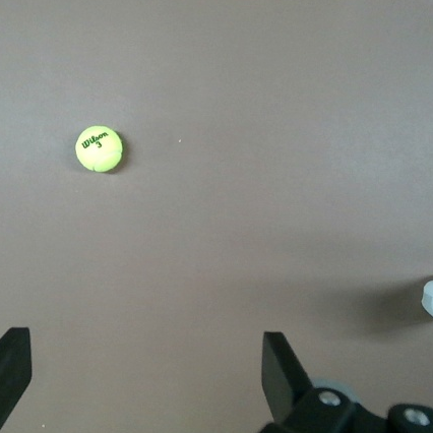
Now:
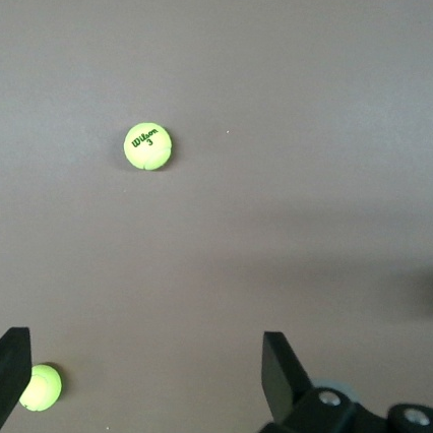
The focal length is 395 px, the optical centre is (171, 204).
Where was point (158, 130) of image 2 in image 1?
[108, 133]
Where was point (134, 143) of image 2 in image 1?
[84, 145]
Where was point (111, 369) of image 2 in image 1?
[51, 365]
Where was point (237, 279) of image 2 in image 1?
[179, 284]
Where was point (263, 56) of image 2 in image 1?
[218, 70]
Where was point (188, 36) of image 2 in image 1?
[147, 46]
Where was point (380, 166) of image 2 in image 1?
[325, 184]
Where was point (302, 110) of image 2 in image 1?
[252, 125]
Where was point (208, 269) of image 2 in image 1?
[152, 273]
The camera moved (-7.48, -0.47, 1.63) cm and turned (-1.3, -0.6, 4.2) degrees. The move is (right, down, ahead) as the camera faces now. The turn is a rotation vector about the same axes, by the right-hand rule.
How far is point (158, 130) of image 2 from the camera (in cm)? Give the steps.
Match in image 1: (108, 133)
Lens distortion: small
Corrected for the turn = (108, 133) rotated by (1.3, 0.6, -4.2) degrees = (107, 129)
Shift in x = 107 − 158 = -51 px
Pixels from centre = 107 − 171 = -64 px
Depth = (focal length × move right − pixels from centre × move ahead) / shift = (395 × (-7.48) − (-64) × 1.63) / (-51) = (-2954.6 − (-104.32)) / (-51) = -2850.28 / (-51) = 55.9 cm
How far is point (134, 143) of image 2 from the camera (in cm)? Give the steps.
Match in image 1: (84, 145)
Lens distortion: small
Corrected for the turn = (84, 145) rotated by (1.3, 0.6, -4.2) degrees = (84, 142)
Shift in x = 84 − 134 = -50 px
Pixels from centre = 84 − 171 = -87 px
Depth = (focal length × move right − pixels from centre × move ahead) / shift = (395 × (-7.48) − (-87) × 1.63) / (-50) = (-2954.6 − (-141.81)) / (-50) = -2812.79 / (-50) = 56.3 cm
